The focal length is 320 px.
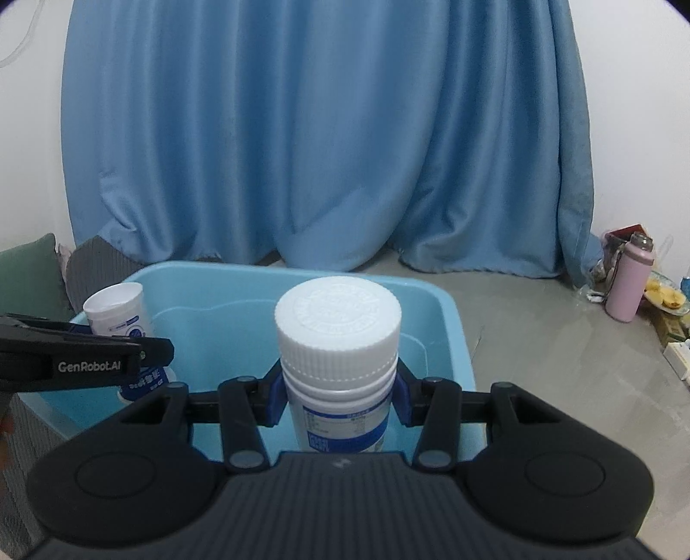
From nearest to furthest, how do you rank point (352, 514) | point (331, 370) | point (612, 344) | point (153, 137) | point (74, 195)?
point (352, 514), point (331, 370), point (612, 344), point (153, 137), point (74, 195)

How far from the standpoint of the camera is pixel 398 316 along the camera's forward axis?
0.332 feet

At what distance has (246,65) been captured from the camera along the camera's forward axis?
23.57 inches

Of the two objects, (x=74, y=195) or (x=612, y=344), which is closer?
(x=612, y=344)

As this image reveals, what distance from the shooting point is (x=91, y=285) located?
56.4 cm

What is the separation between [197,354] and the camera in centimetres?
35.7

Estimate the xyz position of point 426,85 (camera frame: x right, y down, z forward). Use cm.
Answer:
(16.8, -41.0, 52.5)

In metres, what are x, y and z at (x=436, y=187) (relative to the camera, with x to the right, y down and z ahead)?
(0.211, -0.232, 0.670)

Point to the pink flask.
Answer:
(630, 280)

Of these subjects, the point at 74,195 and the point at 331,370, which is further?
the point at 74,195

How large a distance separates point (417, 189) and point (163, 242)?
2.147ft

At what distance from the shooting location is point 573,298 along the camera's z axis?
606mm

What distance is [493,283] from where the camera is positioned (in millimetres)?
678

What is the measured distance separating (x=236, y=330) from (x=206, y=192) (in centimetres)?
60.0

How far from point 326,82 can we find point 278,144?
0.199m

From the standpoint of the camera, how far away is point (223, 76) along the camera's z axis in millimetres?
599

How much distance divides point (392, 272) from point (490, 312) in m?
0.244

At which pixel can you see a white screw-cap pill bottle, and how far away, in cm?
[339,345], 9.2 cm

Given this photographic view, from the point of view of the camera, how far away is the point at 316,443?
0.386ft
